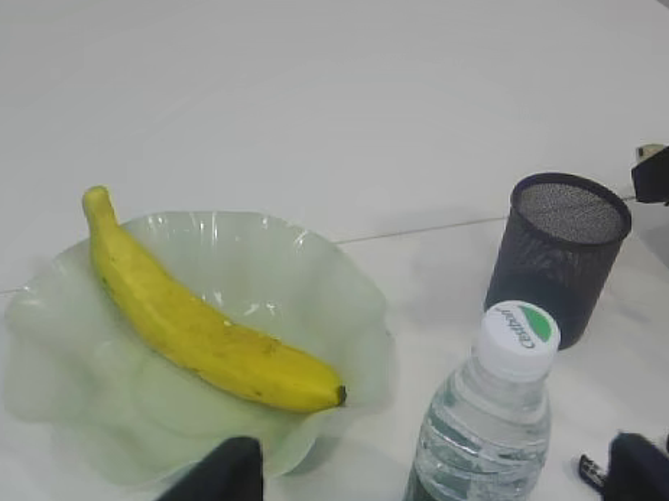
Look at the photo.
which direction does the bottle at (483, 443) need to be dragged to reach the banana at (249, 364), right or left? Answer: left
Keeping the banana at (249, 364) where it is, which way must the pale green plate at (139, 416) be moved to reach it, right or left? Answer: right
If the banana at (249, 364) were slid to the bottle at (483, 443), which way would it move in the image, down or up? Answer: down
